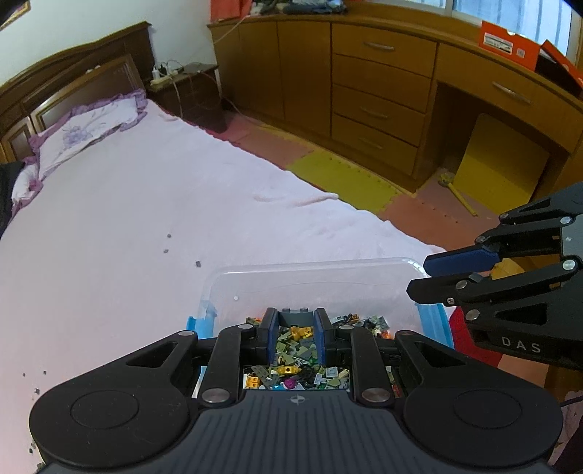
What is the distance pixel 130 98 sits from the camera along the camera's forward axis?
1264 millimetres

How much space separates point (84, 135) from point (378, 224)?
1.560 m

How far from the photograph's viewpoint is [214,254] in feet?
1.772

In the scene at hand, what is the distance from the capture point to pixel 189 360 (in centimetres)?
8.1

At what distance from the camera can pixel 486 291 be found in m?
0.110

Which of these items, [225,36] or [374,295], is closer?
[374,295]

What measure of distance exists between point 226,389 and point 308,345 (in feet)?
1.120

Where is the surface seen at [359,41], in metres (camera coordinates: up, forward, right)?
(0.920, 0.924, 0.270)

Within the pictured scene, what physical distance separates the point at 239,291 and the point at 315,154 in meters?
1.375

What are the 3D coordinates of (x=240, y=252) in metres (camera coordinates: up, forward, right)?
(-0.007, 0.537, -0.116)

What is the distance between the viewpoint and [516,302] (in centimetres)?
9.0

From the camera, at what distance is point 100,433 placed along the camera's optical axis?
0.117 ft

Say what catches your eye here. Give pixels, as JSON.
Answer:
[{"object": "clear plastic bin", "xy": [313, 277]}, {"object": "dark grey curved brick", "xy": [295, 316]}]

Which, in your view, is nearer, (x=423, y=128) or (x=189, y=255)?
(x=189, y=255)

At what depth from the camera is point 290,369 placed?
13.39 inches

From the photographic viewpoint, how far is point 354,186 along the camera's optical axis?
137.8 cm

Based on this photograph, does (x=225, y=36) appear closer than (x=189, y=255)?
No

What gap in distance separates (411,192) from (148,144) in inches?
50.12
